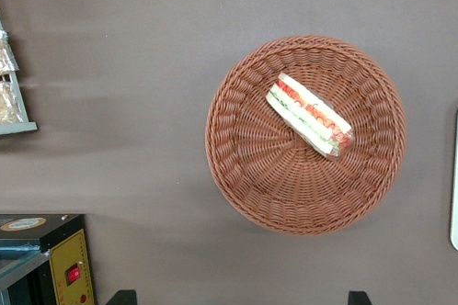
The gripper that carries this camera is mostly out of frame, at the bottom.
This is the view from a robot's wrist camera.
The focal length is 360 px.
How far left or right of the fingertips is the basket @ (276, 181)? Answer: right by 2.2cm
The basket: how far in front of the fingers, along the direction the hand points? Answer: 42.2cm
